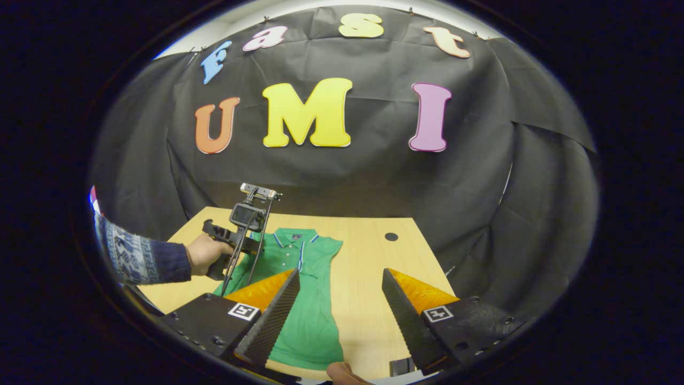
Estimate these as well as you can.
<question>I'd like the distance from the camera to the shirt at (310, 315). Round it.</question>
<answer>Approximately 31 centimeters.</answer>
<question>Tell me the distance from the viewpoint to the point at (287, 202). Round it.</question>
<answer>Approximately 72 centimeters.</answer>
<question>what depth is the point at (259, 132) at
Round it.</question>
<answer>Approximately 58 centimeters.</answer>
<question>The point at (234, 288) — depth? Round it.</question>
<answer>Approximately 33 centimeters.</answer>
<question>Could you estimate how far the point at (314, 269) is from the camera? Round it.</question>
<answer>Approximately 46 centimeters.</answer>
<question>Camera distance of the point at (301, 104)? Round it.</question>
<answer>Approximately 53 centimeters.</answer>
